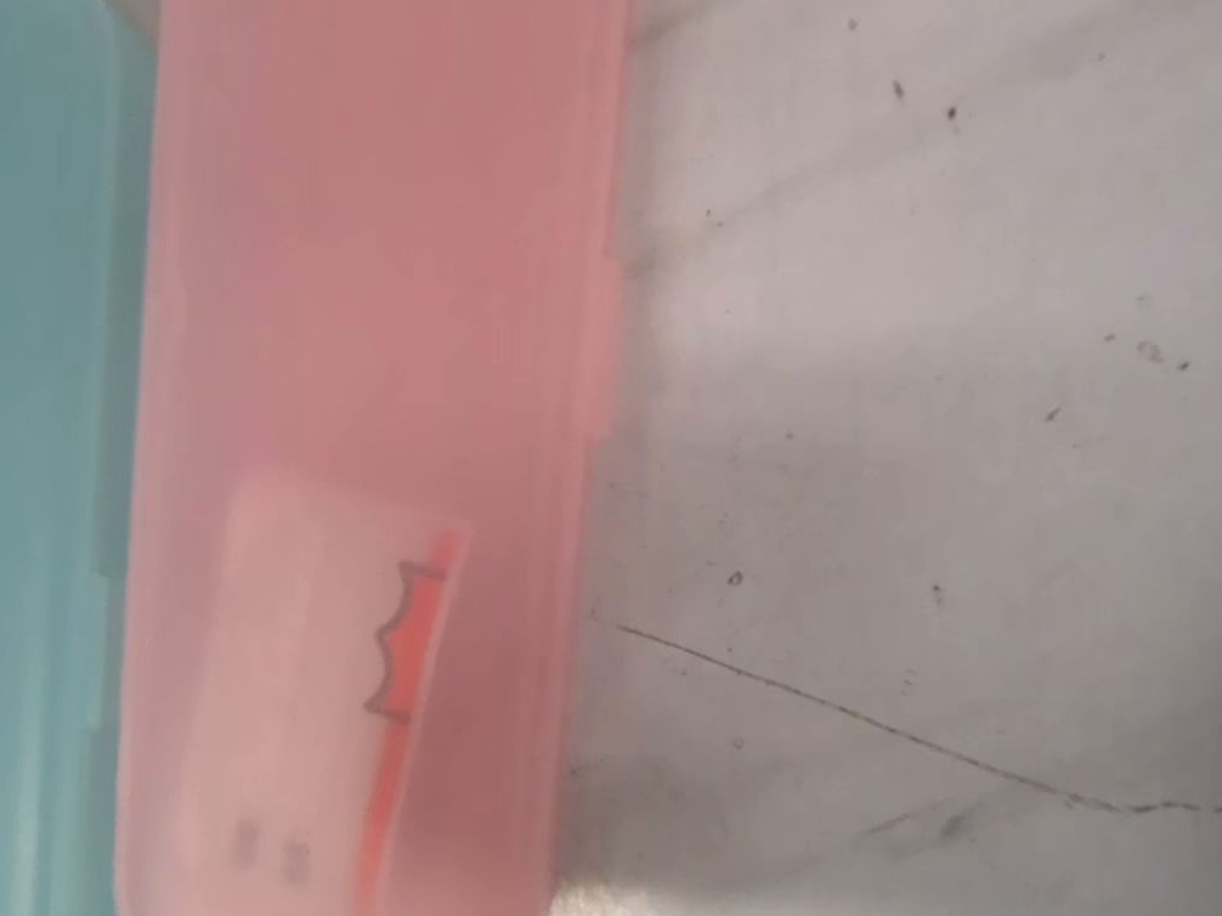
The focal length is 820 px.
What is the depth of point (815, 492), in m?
0.14
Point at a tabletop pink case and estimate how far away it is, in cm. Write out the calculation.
Location: (378, 379)
Endpoints: (140, 411), (596, 439)
Size in the image = √((596 − 140)² + (439 − 411)²) = 457 px
True size ≈ 7.4 cm
Depth = focal length × true size ÷ size in the image = 820 × 7.4 ÷ 457 = 13.3 cm
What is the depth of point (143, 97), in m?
0.14
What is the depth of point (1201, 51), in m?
0.12
